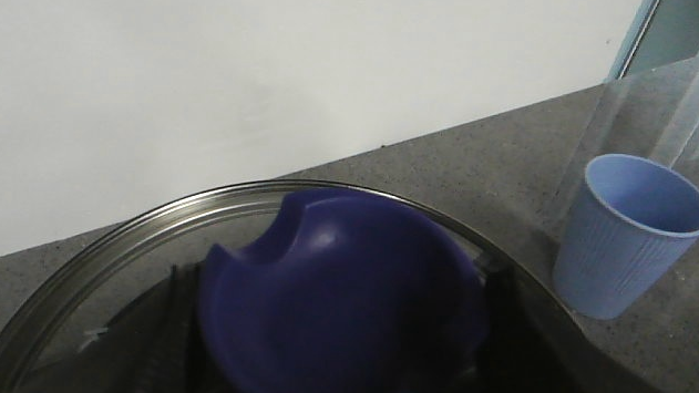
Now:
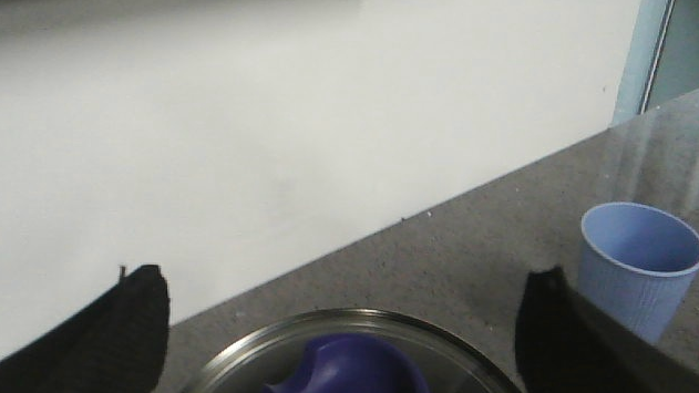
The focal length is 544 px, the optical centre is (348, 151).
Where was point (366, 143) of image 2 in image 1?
[359, 54]
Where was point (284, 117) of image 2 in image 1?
[273, 6]
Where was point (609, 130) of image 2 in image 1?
[603, 85]
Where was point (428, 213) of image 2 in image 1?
[409, 143]
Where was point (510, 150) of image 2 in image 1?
[504, 89]
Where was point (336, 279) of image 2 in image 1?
hidden
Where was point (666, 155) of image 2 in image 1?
[657, 117]
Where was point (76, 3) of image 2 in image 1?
out of view
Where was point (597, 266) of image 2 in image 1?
[596, 216]
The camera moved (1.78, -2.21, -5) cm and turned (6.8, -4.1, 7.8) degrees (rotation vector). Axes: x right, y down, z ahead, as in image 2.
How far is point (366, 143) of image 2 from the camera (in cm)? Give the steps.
In image 1: (359, 54)
Lens distortion: small
With the camera's turn undone = (359, 54) rotated by (-6.8, 4.1, -7.8) degrees = (389, 116)
Parallax in y = 116 - 143 = -27 px
Pixels from centre = 116 - 151 = -35 px
Depth = (focal length * move down - pixels from centre * move ahead) / parallax = (544 * (-2.21) - (-35) * (-5)) / (-27) = (-1202.24 - 175) / (-27) = -1377.24 / (-27) = 51.0 cm
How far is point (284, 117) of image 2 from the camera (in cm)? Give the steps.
In image 1: (273, 6)
Lens distortion: small
With the camera's turn undone = (273, 6) rotated by (-6.8, 4.1, -7.8) degrees = (299, 83)
Parallax in y = 83 - 117 = -34 px
Pixels from centre = 83 - 151 = -68 px
Depth = (focal length * move down - pixels from centre * move ahead) / parallax = (544 * (-2.21) - (-68) * (-5)) / (-34) = (-1202.24 - 340) / (-34) = -1542.24 / (-34) = 45.4 cm
